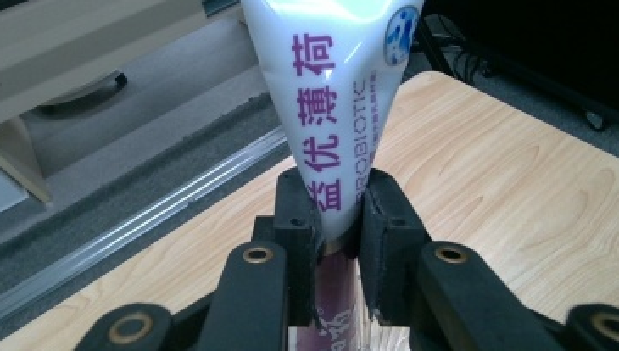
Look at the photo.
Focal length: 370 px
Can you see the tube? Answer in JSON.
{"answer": true}
